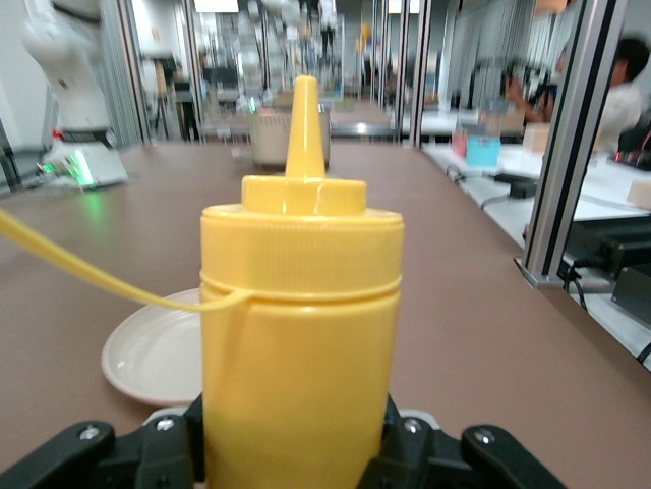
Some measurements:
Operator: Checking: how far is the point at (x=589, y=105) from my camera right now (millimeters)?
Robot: 489 mm, roughly.
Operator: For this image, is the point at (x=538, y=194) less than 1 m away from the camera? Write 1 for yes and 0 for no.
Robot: 1
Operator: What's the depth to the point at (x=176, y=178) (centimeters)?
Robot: Roughly 113.0 cm from the viewpoint.
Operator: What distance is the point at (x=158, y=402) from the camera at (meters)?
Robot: It's about 0.338 m away.
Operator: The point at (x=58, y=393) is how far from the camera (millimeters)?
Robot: About 370 mm.
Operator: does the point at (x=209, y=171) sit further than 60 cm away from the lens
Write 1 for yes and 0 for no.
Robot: 1
